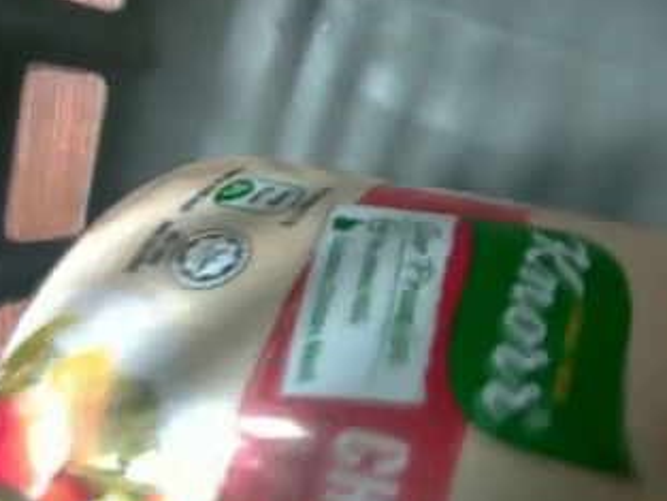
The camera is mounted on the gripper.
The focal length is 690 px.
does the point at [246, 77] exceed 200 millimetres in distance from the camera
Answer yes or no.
no
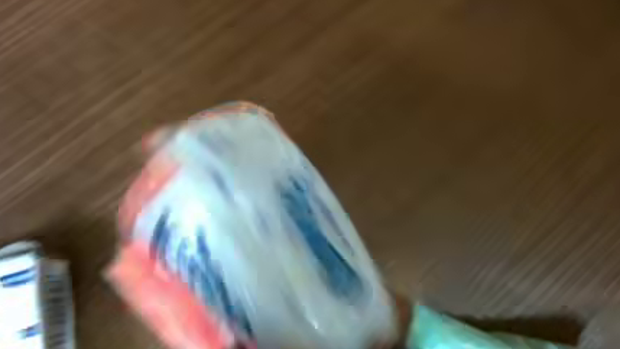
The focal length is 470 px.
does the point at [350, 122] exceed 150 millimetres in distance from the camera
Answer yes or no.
yes
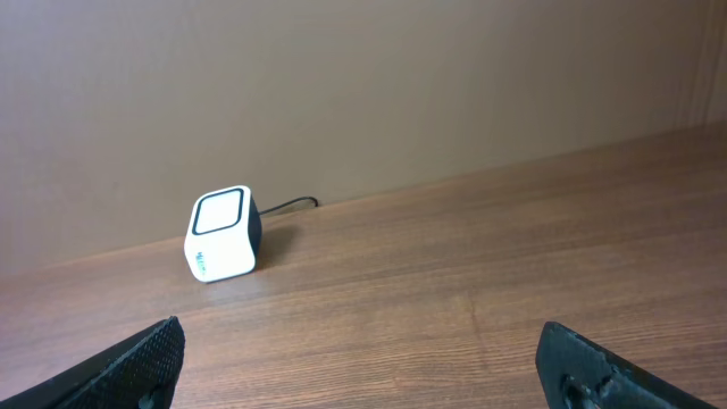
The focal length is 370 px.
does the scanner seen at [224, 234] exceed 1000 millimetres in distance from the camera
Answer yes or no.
no
